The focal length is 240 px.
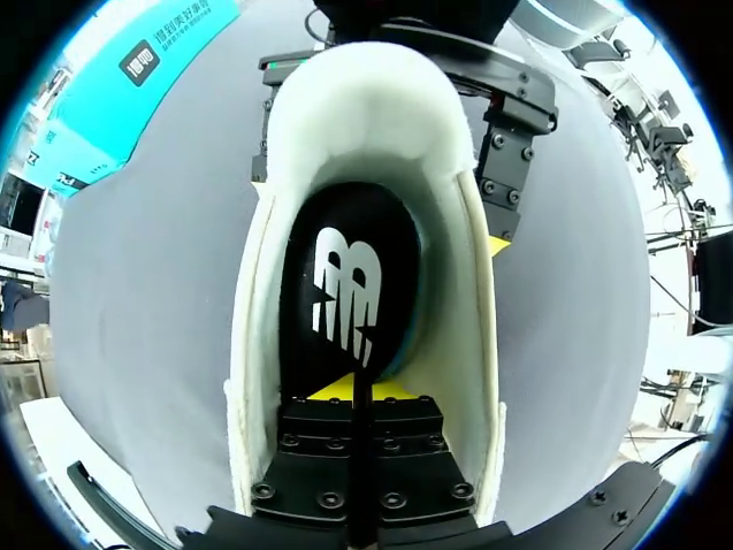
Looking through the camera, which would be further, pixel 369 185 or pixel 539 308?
pixel 539 308

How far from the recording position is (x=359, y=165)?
8.0cm

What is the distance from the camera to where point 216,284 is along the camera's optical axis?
143 mm

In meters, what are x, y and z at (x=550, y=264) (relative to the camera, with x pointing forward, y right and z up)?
(0.148, 0.142, 0.009)

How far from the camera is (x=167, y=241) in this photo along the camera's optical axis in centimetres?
14.6

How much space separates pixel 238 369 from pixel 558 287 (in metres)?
0.207

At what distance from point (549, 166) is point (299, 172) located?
0.727ft

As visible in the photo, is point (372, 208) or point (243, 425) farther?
point (372, 208)

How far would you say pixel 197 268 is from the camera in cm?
14.4

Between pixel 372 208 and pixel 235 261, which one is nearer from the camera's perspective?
pixel 372 208

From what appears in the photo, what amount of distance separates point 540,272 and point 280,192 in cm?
17.6

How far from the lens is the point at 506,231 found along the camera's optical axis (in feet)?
0.289

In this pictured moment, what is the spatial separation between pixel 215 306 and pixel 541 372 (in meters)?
0.240

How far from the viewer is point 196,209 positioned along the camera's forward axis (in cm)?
14.9

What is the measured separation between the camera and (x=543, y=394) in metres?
0.136

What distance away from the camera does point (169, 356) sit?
0.135 metres

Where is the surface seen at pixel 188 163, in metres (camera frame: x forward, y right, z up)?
(0.155, -0.156, 0.099)
